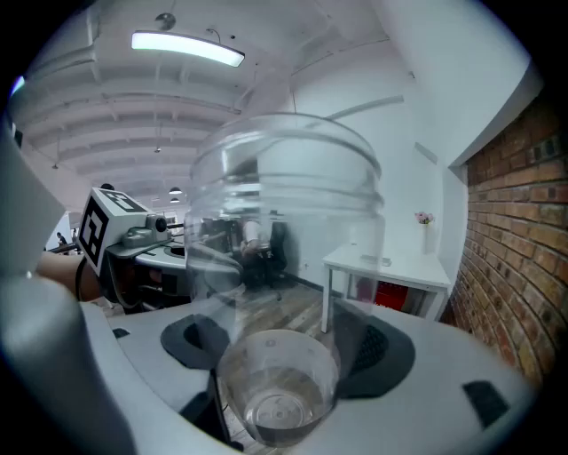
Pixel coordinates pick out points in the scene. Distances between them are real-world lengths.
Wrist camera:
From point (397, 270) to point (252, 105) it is 317 cm.
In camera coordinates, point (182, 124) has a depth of 239 cm.
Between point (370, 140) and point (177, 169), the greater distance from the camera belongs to point (177, 169).
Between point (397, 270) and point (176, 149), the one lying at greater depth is point (176, 149).
